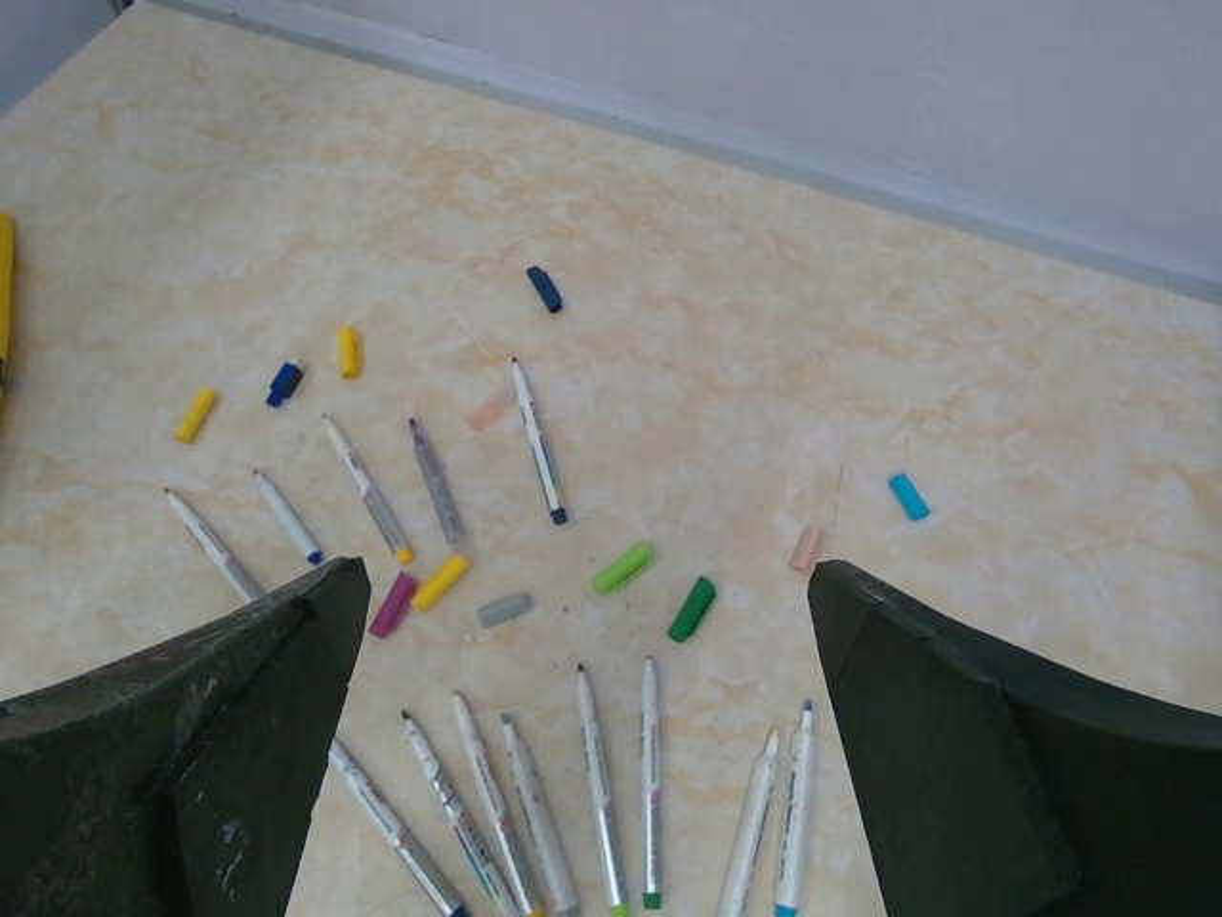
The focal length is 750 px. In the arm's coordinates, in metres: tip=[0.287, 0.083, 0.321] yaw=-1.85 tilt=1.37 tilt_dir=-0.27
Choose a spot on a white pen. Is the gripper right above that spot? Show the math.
White pen: at (736, 889)
Spot straight below the gripper: (620, 763)
Gap right in the picture ~ 0.059 m
Gap up in the picture ~ -0.062 m
Picture right, in the arm's axes = (cos(yaw), sin(yaw)) = (cos(-1.85), sin(-1.85)) = (-0.276, -0.961)
Picture up, in the arm's axes = (-sin(yaw), cos(yaw)) = (0.961, -0.276)
Move = gap right * picture right + gap up * picture up = 0.059 * (-0.276, -0.961) + (-0.062) * (0.961, -0.276) = (-0.076, -0.040) m
Target = tip + move = (0.287, 0.083) + (-0.076, -0.040) = (0.211, 0.043) m
Length of the move = sqrt((-0.076)**2 + (-0.040)**2) = 0.086 m
Lined up (within 0.02 m)? 0.086 >= 0.02, so no
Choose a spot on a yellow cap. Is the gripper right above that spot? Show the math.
Yellow cap: at (451, 572)
Spot straight below the gripper: (620, 763)
Gap right in the picture ~ -0.104 m
Gap up in the picture ~ 0.112 m
Picture right, in the arm's axes = (cos(yaw), sin(yaw)) = (cos(-1.85), sin(-1.85)) = (-0.276, -0.961)
Picture up, in the arm's axes = (-sin(yaw), cos(yaw)) = (0.961, -0.276)
Move = gap right * picture right + gap up * picture up = -0.104 * (-0.276, -0.961) + 0.112 * (0.961, -0.276) = (0.136, 0.069) m
Target = tip + move = (0.287, 0.083) + (0.136, 0.069) = (0.423, 0.152) m
Length of the move = sqrt(0.136**2 + 0.069**2) = 0.153 m
Lined up (within 0.02 m)? 0.153 >= 0.02, so no
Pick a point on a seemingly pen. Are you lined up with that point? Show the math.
Seemingly pen: at (371, 495)
Spot straight below the gripper: (620, 763)
Gap right in the picture ~ -0.163 m
Gap up in the picture ~ 0.166 m
Picture right, in the arm's axes = (cos(yaw), sin(yaw)) = (cos(-1.85), sin(-1.85)) = (-0.276, -0.961)
Picture up, in the arm's axes = (-sin(yaw), cos(yaw)) = (0.961, -0.276)
Move = gap right * picture right + gap up * picture up = -0.163 * (-0.276, -0.961) + 0.166 * (0.961, -0.276) = (0.205, 0.111) m
Target = tip + move = (0.287, 0.083) + (0.205, 0.111) = (0.492, 0.194) m
Length of the move = sqrt(0.205**2 + 0.111**2) = 0.233 m
Lined up (within 0.02 m)? 0.233 >= 0.02, so no
